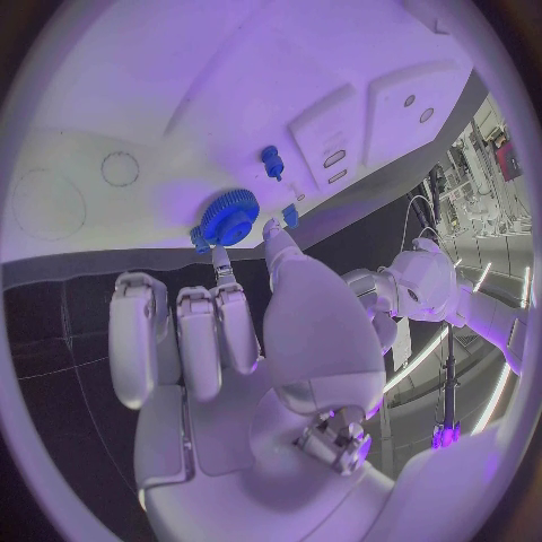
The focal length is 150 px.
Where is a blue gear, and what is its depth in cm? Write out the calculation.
Location: (230, 216)
Edge pixels: (208, 206), (250, 228)
Span in pixels = sqrt((250 - 208)^2 + (228 - 206)^2) = 47 px
Physical span ≈ 4.3 cm
Depth = focal length * physical span / span in pixels = 150 * 4.3 / 47 = 13.7 cm
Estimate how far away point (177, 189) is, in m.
0.095
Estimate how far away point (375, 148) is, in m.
0.122
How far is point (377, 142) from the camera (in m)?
0.114
